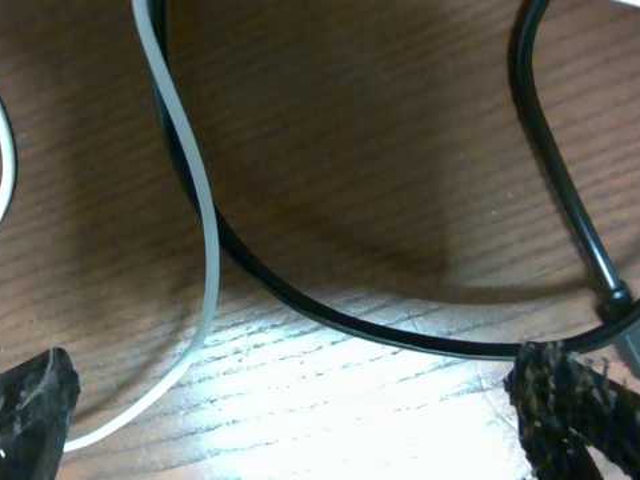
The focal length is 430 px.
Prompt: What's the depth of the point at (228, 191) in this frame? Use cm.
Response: 12.0 cm.

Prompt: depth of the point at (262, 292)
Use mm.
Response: 125 mm.

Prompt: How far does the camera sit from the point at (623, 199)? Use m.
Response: 0.124 m.

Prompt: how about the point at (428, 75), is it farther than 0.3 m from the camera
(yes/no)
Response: No.

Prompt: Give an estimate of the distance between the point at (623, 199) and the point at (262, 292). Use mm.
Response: 103 mm.

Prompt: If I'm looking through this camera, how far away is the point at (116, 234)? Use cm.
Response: 12.0 cm.

